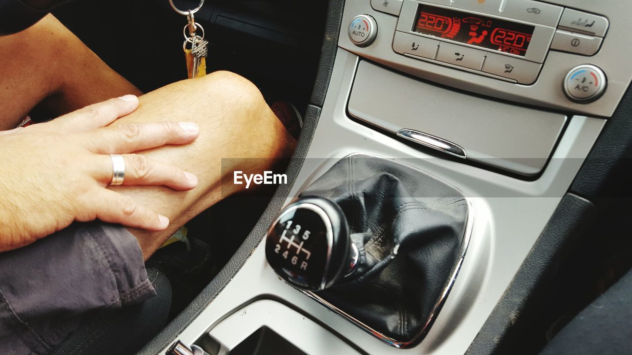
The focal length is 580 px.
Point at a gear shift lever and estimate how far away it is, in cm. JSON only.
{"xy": [311, 244], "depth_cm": 31.8}
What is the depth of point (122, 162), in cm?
39.2
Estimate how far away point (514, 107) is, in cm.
41.2
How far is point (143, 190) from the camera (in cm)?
40.8
